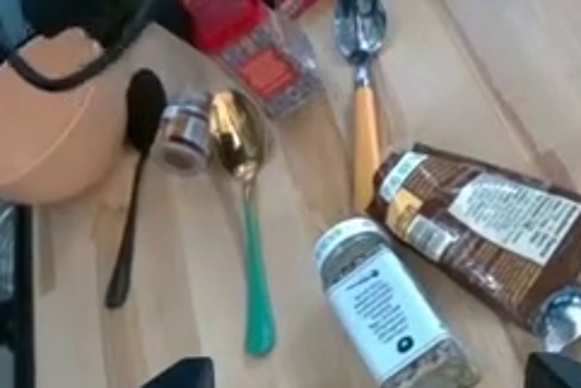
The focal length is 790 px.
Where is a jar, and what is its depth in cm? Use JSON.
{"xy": [425, 374], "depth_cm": 37.5}
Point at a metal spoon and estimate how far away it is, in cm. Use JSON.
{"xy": [237, 136], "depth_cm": 54.3}
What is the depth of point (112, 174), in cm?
63.2
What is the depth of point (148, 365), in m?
0.517
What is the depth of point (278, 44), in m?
0.499
